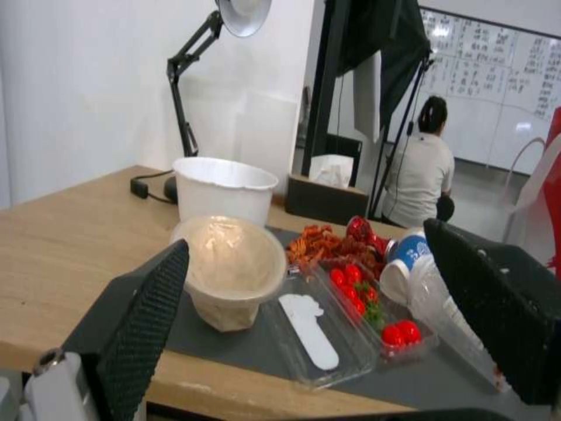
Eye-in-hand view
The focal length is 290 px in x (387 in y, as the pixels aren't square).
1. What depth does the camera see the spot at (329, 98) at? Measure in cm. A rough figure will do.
About 95 cm.
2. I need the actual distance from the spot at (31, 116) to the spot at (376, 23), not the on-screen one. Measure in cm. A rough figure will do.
About 108 cm.
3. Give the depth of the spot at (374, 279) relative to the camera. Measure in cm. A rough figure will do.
About 47 cm.
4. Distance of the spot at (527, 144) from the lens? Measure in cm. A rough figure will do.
About 247 cm.
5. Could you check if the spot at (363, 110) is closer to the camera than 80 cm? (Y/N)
N.
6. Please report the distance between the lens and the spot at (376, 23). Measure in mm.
About 837 mm.
